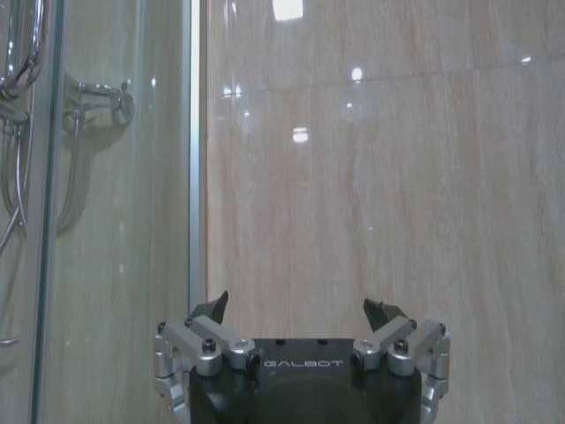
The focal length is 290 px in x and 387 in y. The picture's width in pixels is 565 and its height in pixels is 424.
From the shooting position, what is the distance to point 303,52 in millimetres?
735

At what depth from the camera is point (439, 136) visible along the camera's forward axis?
663 millimetres

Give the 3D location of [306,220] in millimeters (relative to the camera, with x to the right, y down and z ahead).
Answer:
(56, 6, 687)

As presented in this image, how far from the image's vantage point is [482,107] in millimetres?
657

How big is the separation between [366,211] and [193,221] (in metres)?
0.409

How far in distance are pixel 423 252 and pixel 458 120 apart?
0.809 feet

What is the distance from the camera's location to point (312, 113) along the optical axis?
714mm

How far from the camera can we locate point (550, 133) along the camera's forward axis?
0.633 metres

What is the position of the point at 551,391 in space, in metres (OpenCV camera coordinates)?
(0.553, 0.269, 0.587)

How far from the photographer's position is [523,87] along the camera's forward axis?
650 millimetres

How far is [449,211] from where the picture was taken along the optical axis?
64.6 cm

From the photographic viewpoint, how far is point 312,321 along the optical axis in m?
0.662

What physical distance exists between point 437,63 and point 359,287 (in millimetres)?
446

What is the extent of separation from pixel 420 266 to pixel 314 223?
0.819 feet

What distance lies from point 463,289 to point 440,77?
1.228ft

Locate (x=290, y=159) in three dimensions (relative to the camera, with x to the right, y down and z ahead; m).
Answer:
(0.018, -0.107, 0.709)

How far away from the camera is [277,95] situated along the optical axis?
73.4cm

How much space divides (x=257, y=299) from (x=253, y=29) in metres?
0.529
